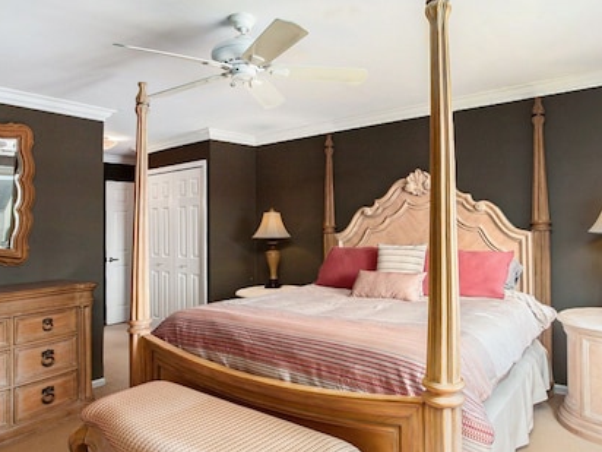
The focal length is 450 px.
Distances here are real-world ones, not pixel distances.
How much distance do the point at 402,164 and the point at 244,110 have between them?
5.11 ft

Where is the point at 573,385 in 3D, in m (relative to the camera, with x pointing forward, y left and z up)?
(2.74, -1.73, -1.01)

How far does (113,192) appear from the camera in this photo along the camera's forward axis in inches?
253

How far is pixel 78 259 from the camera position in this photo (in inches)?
155

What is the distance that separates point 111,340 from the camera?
5.48 metres

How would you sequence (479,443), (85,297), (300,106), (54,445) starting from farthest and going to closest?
(300,106), (85,297), (54,445), (479,443)

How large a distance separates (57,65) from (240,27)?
1.42 m

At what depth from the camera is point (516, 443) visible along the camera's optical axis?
7.76ft

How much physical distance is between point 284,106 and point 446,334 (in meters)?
3.02

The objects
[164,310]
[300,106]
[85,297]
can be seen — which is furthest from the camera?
[164,310]

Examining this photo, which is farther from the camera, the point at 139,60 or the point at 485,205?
the point at 485,205

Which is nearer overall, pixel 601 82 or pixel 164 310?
pixel 601 82

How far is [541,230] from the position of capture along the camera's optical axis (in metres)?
3.29

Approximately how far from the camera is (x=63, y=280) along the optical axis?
378 centimetres

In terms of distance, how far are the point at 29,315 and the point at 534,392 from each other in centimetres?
336

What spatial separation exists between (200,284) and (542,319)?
11.3 ft

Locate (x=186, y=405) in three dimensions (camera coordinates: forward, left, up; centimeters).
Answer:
(195, 49, -78)

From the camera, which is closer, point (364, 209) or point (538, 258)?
point (538, 258)

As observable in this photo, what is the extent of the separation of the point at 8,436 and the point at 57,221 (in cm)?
164

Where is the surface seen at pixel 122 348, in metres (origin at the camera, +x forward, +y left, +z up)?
(5.07, 1.98, -1.37)

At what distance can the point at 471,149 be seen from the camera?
373cm

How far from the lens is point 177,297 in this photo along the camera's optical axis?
5.33 metres

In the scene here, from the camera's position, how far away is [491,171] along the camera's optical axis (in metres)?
3.63
